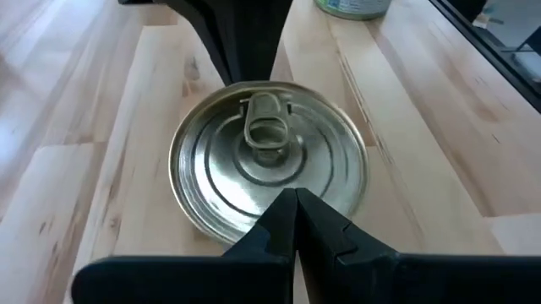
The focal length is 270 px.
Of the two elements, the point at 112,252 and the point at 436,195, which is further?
the point at 436,195

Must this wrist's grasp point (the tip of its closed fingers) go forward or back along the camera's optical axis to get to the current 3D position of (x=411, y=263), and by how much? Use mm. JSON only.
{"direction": "back", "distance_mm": 75}

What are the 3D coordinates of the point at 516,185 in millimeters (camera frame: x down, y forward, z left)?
(19, 169, -153)

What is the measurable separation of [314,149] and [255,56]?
55 millimetres

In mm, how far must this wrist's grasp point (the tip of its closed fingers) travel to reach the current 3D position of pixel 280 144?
26

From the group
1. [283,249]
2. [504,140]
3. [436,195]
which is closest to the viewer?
[283,249]

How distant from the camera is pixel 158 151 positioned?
0.174m

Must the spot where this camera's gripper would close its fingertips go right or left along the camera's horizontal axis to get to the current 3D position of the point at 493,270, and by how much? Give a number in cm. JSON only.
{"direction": "right", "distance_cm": 1.8}

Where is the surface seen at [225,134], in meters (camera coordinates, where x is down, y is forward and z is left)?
(-0.009, 0.125, 0.021)

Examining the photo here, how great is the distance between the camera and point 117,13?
0.891 ft

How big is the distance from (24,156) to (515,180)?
12.10 inches

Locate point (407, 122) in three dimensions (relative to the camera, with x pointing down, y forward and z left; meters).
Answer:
(-0.023, 0.197, -0.097)

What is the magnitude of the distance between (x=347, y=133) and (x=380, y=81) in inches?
4.68

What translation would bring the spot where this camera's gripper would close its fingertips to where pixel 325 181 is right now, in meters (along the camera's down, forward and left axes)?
(-0.007, 0.011, -0.013)

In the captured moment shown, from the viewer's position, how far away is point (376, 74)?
0.228 metres

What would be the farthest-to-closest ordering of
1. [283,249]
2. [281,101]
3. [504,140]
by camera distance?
[504,140]
[281,101]
[283,249]

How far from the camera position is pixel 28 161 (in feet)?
0.546

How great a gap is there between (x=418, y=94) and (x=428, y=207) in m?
0.100

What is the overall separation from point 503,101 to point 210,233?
0.800ft

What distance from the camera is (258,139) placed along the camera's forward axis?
123 mm

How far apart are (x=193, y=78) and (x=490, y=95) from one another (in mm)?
239

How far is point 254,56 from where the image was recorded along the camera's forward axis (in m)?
0.136

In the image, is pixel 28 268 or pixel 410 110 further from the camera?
pixel 410 110

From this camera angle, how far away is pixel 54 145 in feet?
0.572

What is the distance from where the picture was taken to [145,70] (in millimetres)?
221

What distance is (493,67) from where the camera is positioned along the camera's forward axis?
24.0 cm

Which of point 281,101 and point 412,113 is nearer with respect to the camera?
point 281,101
